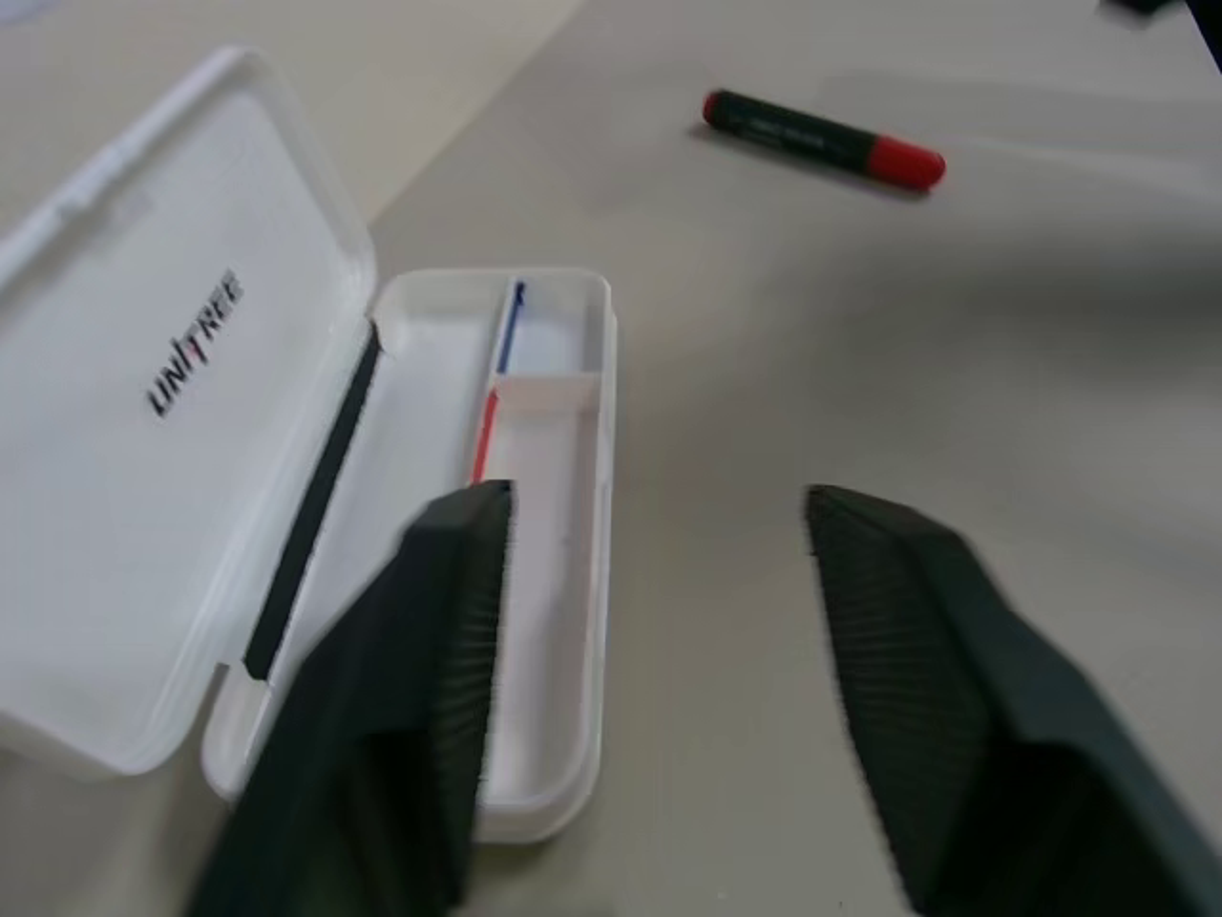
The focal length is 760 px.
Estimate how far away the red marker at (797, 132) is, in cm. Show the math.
Actual size ≈ 13.4 cm
Opposite edges: (706, 105), (941, 176)
Size in the image = √((941 − 706)² + (176 − 105)²) = 245 px
Depth = focal length × actual size ÷ size in the image = 760 × 13.4 ÷ 245 = 41.6 cm
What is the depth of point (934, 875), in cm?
6.9
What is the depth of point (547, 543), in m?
0.247
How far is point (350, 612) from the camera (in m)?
0.070
